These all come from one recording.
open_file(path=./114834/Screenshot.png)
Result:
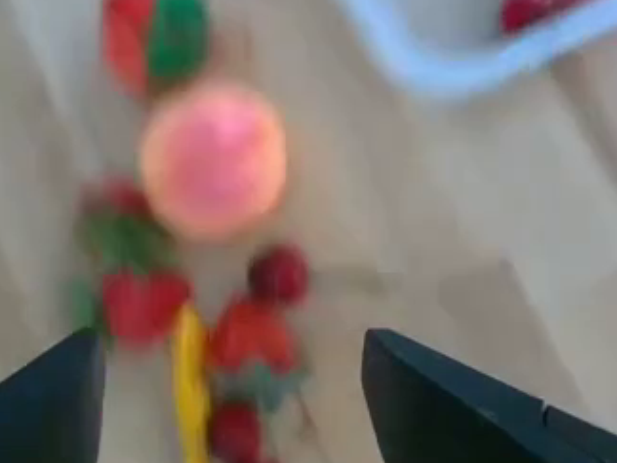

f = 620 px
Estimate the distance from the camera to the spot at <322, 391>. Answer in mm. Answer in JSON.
{"answer_mm": 233}

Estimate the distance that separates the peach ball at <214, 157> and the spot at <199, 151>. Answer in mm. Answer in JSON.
{"answer_mm": 6}

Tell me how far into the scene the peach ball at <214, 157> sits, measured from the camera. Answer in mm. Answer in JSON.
{"answer_mm": 202}

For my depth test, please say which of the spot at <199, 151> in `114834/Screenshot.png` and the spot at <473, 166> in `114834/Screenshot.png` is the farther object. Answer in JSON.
{"answer": "spot at <473, 166> in `114834/Screenshot.png`"}

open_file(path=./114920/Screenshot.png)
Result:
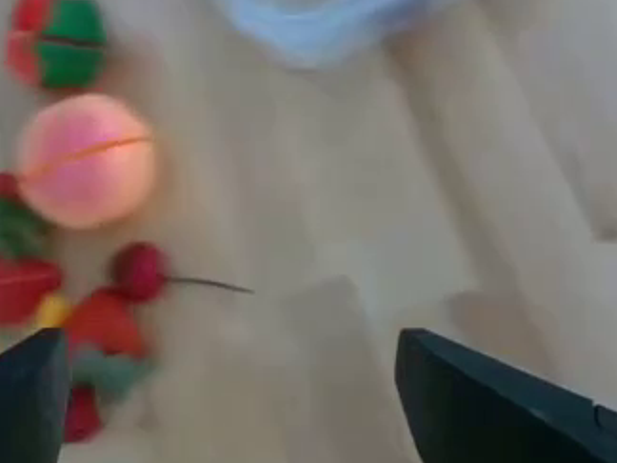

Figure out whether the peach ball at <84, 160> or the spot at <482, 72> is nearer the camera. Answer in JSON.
{"answer": "peach ball at <84, 160>"}

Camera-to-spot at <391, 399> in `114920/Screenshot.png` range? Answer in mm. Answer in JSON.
{"answer_mm": 234}

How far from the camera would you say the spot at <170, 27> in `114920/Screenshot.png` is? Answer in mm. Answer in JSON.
{"answer_mm": 270}

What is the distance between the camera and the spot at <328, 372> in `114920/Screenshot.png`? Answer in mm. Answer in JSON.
{"answer_mm": 237}

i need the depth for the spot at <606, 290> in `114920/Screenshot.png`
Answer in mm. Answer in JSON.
{"answer_mm": 240}

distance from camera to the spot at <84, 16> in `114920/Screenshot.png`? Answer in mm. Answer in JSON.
{"answer_mm": 242}

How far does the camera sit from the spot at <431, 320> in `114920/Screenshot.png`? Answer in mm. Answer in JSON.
{"answer_mm": 239}

